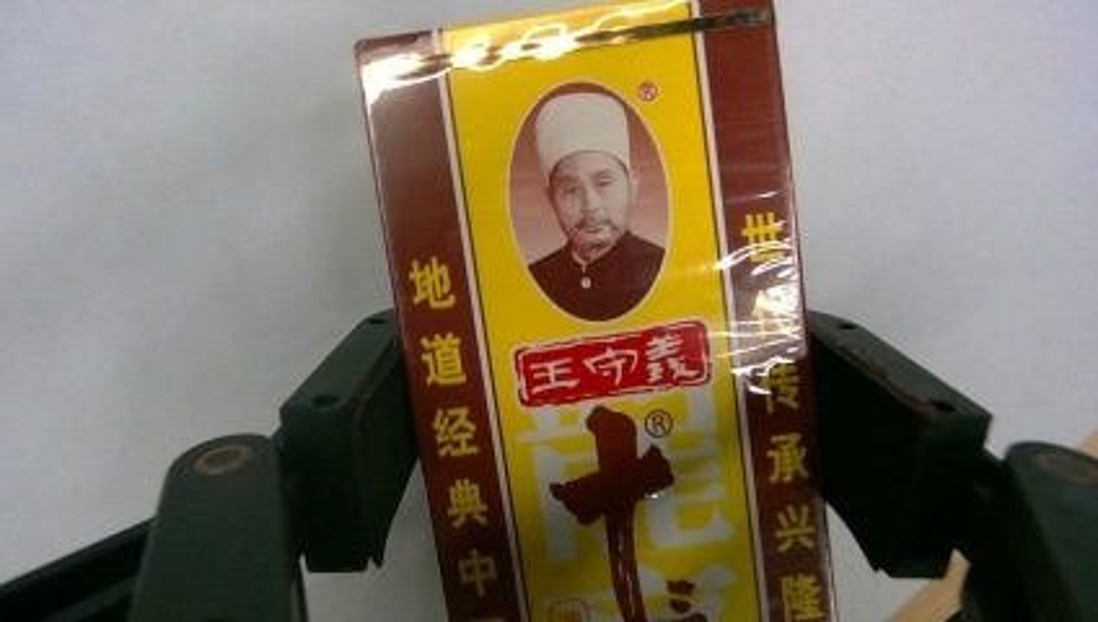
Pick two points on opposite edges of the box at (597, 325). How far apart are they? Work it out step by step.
Actual size ≈ 5.3 cm
Edge pixels: (404, 347), (800, 302)
Size in pixels = √((800 − 404)² + (347 − 302)²) = 399 px
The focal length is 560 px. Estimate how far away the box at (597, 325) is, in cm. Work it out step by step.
Depth = focal length × actual size / size in pixels = 560 × 5.3 / 399 = 7.4 cm
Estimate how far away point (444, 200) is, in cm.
7.2
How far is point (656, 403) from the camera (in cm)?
7.6
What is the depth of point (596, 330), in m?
0.07
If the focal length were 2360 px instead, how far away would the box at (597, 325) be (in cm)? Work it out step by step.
Depth = focal length × actual size / size in pixels = 2360 × 5.3 / 399 = 31.3 cm
